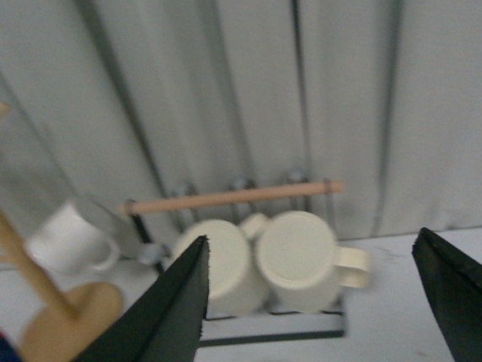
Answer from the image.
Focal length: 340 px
> Which side of the small white mug at (238, 289) are the gripper jaws on in the image, right or left?
right
> Answer right or left: which side of the gripper is the cup at (302, 262) on in the image?
right
> Retreating from the small white mug at (238, 289): gripper down or up in the image?
up
> If the gripper moves 20 cm forward, will its fingertips overshoot the cup at (302, 262)? Write 1 for yes and 0 for no.
1
